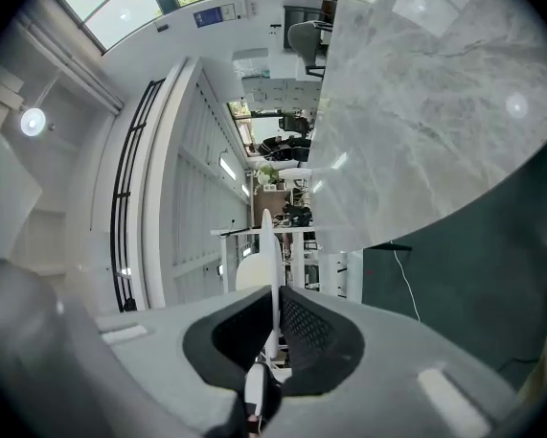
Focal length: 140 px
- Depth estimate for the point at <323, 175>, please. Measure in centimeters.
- 66.2 cm.
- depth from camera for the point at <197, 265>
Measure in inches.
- 95.7 in.
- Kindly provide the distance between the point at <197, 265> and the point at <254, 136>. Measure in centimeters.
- 435.4 cm.
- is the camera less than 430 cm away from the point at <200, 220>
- Yes.
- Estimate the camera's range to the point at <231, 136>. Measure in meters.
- 4.323 m.
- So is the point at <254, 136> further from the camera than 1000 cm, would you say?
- No.
